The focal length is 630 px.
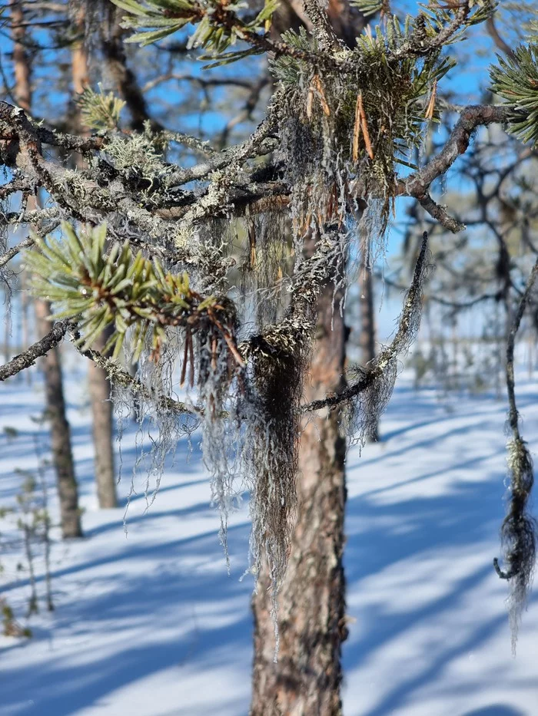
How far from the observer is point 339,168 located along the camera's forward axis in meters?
1.37

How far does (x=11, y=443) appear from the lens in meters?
12.0

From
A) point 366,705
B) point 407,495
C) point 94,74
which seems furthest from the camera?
point 407,495

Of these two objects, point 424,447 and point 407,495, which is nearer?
point 407,495

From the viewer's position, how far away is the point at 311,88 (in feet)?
4.29

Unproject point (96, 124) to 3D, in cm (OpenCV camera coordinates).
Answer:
(-62, -84, 226)

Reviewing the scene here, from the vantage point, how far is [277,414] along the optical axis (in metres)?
1.29

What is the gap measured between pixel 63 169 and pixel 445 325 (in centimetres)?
527

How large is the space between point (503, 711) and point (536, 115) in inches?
152

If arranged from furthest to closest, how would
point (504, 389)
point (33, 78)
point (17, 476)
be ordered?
point (504, 389)
point (17, 476)
point (33, 78)

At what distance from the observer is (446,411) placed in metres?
13.3

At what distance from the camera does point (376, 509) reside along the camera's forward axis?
7.62m

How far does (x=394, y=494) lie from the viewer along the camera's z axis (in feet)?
26.5

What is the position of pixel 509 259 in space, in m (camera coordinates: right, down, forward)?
(1.31, -0.54, 3.44)

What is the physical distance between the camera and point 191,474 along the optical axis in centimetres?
1006

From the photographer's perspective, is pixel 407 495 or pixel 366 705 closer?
pixel 366 705

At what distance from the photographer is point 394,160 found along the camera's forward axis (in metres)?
1.43

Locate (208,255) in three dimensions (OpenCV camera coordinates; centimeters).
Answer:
(-11, -19, 115)

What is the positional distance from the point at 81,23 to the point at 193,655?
4.32m

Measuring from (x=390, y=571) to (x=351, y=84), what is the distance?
5.50 meters

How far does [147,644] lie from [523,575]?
3.92m

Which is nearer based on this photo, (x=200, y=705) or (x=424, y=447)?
(x=200, y=705)

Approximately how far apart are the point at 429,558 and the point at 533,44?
18.1 feet
